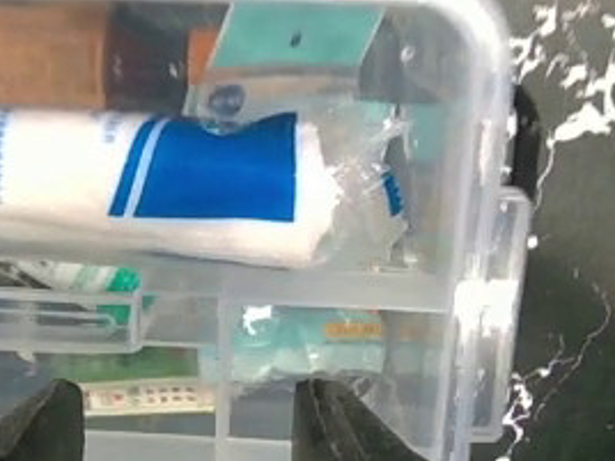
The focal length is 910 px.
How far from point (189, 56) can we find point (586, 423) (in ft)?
0.68

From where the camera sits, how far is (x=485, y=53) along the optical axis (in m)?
0.20

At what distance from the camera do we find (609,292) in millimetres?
342

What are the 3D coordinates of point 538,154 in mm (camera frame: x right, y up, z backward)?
(81, 26, -329)

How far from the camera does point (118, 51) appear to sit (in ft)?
0.90

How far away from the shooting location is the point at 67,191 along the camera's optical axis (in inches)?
7.62

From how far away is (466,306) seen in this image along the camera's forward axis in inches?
8.21

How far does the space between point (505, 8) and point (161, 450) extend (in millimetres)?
192

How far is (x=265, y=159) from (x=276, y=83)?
0.284ft

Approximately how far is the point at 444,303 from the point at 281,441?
0.182 ft

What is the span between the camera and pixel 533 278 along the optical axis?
340 millimetres

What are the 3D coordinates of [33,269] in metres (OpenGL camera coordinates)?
(-0.063, -0.009, -0.204)

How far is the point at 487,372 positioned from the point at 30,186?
114mm

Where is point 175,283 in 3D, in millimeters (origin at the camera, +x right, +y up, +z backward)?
(-30, -12, -202)

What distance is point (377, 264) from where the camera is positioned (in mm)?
207

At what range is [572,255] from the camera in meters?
0.34

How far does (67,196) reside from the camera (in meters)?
0.19

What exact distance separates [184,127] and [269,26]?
3.11 inches
